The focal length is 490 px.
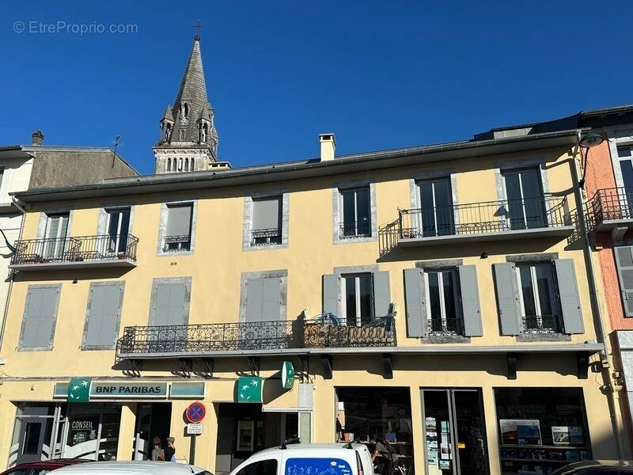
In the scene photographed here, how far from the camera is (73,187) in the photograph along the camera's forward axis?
56.0 ft

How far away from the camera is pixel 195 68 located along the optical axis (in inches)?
2500

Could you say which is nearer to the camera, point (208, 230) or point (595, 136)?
point (595, 136)

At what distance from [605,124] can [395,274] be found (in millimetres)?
7220

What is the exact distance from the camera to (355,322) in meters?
14.1

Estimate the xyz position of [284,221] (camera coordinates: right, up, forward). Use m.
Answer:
(-1.02, 0.52, 15.66)

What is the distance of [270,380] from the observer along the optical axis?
1414 cm

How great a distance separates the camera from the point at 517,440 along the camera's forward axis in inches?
484

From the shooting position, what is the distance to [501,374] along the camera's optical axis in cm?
1259

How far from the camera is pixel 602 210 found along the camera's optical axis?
12719 millimetres

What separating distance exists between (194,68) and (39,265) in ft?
173

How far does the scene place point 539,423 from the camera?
1230 cm

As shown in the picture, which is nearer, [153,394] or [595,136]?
[595,136]

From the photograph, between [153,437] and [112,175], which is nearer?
[153,437]

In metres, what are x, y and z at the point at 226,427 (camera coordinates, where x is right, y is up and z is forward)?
(-2.83, -5.97, 15.47)

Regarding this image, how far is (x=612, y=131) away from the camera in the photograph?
45.0 feet

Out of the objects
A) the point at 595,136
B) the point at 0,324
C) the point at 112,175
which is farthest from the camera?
the point at 112,175

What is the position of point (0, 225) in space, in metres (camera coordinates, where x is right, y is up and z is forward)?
(-11.41, 0.44, 17.73)

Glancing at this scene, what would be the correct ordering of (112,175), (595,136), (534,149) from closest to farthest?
(595,136), (534,149), (112,175)

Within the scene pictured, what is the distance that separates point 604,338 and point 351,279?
21.9ft

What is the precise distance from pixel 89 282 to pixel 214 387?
590 centimetres

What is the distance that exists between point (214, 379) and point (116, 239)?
629 cm

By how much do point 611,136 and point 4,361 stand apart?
19.8 m
